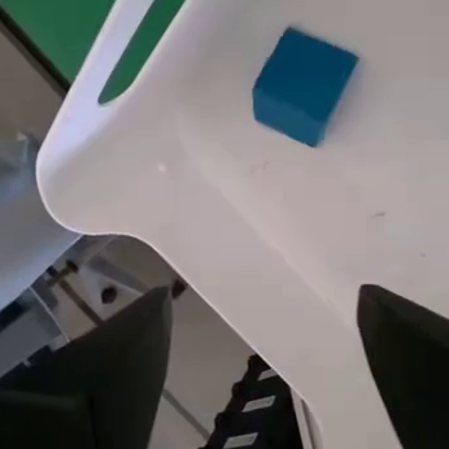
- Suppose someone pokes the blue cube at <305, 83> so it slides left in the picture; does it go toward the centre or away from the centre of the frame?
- toward the centre
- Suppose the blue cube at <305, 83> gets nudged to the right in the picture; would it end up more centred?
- no
